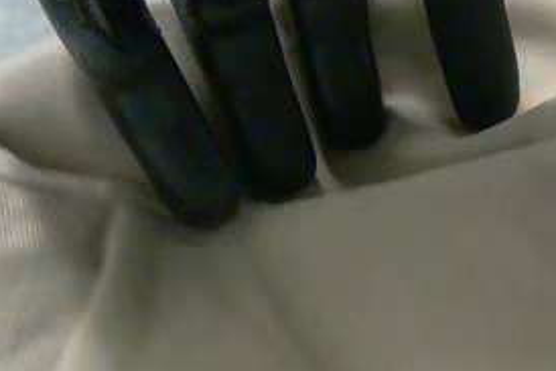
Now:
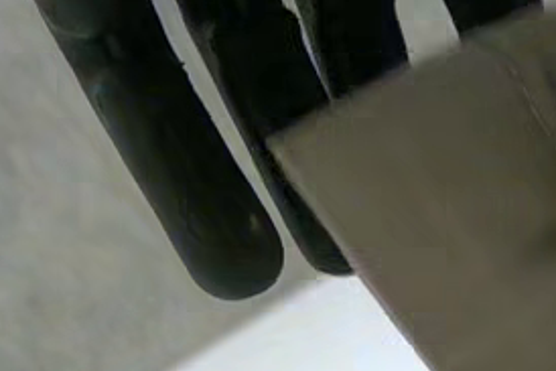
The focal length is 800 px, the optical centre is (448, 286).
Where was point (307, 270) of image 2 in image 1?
hidden
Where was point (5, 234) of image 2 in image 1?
out of view
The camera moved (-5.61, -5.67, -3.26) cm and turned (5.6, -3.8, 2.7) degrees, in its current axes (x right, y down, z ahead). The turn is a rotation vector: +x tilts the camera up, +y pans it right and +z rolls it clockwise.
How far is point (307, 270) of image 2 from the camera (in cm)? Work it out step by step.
Match in image 1: hidden, so can't triangulate
Depth by eye ≈ 68.0 cm
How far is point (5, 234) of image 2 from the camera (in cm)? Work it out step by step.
Match in image 1: out of view, so can't triangulate
Depth by eye ≈ 57.0 cm
